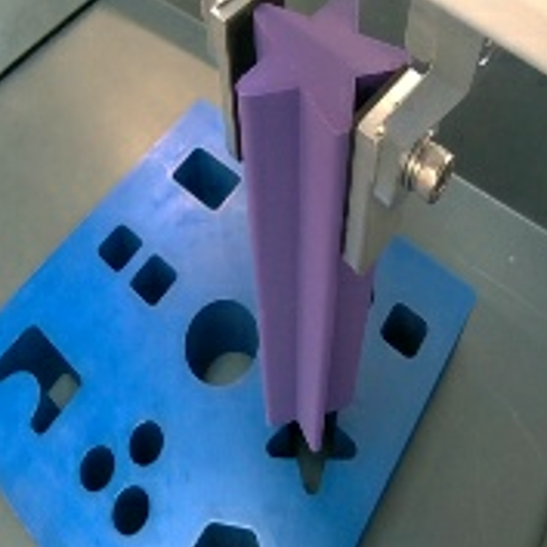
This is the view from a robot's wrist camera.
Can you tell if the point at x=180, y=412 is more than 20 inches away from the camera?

no

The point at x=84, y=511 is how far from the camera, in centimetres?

23.8

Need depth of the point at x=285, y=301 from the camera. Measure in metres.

0.164

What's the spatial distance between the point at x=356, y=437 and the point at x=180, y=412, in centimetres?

9.4

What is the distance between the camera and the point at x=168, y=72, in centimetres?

46.6

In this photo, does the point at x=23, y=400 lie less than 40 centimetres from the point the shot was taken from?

yes

